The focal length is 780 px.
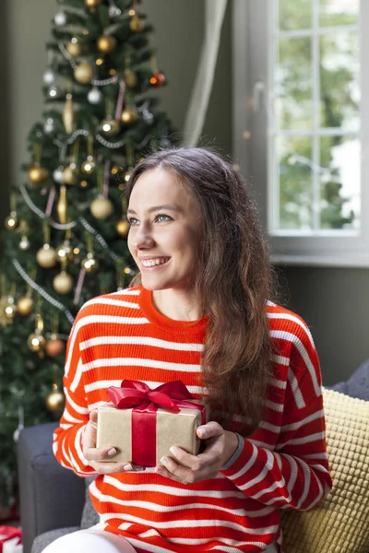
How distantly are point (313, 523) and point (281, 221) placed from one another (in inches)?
69.9

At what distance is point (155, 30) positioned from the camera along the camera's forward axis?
338cm

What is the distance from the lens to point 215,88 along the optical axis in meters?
3.26

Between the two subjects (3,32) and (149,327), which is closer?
(149,327)

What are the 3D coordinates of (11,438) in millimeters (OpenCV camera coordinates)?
(-639, 598, 2895)

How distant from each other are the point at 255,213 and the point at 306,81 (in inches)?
69.9

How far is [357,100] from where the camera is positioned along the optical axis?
2.90m

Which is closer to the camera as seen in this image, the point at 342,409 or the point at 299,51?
the point at 342,409

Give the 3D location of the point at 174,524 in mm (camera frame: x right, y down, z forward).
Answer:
(-17, 437, 1378)

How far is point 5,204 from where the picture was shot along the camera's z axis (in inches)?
137

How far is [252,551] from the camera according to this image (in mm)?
1391

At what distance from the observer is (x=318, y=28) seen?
3006 millimetres

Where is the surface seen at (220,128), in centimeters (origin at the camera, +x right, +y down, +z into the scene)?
(15, -62, 329)

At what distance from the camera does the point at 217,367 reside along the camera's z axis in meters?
1.35

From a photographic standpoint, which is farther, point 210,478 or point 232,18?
point 232,18

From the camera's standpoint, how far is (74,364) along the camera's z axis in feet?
4.92

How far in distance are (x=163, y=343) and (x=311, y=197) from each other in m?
1.81

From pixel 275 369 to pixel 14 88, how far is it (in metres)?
2.49

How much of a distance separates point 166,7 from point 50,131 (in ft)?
3.30

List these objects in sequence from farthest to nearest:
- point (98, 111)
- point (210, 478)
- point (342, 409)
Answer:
point (98, 111)
point (342, 409)
point (210, 478)

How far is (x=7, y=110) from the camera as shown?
11.5ft

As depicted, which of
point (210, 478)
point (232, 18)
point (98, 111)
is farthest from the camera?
point (232, 18)

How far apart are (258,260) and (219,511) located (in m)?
0.45
